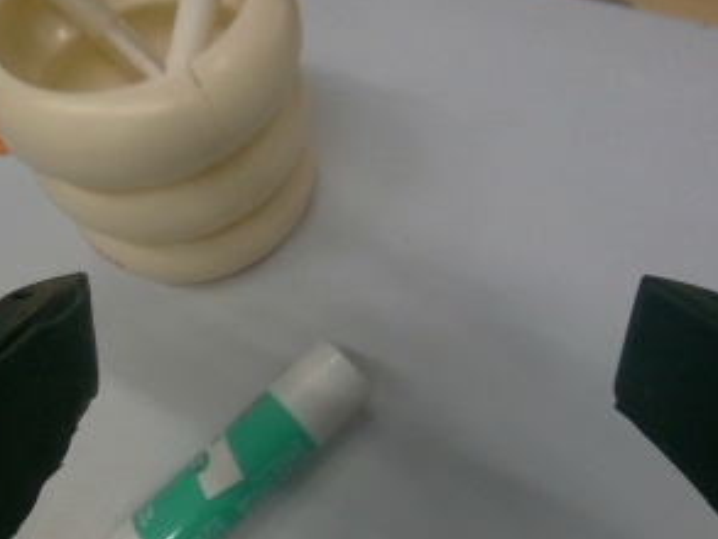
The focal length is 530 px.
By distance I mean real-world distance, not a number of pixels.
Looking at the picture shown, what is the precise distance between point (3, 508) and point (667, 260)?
0.752 ft

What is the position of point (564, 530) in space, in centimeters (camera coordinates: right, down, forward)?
(6.4, 8.2, 17.6)

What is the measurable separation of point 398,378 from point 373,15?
0.643 feet

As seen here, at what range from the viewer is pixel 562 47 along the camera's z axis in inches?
10.73

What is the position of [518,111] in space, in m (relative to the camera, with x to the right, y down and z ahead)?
(0.073, -0.073, 0.254)

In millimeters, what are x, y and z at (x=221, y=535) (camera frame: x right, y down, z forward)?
(-42, 80, 158)

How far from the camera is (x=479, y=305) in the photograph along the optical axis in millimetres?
210

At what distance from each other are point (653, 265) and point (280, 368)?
5.86 inches

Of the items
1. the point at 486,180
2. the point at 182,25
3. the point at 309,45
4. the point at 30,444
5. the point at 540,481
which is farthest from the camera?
the point at 309,45

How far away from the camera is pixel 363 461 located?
0.184 meters

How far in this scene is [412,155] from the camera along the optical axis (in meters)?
0.243

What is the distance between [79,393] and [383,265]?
151 mm

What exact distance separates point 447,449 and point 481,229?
0.294ft

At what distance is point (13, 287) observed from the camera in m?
0.211

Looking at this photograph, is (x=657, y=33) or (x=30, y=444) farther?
(x=657, y=33)

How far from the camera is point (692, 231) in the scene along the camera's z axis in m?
0.225

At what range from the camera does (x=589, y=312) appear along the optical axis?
20.9 centimetres

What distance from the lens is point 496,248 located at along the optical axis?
0.222 metres

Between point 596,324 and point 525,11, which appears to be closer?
point 596,324

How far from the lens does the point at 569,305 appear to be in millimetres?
211

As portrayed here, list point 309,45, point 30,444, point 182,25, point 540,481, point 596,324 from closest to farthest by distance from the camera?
point 30,444 < point 182,25 < point 540,481 < point 596,324 < point 309,45

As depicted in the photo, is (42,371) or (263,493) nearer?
(42,371)

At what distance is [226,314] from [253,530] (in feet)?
0.257
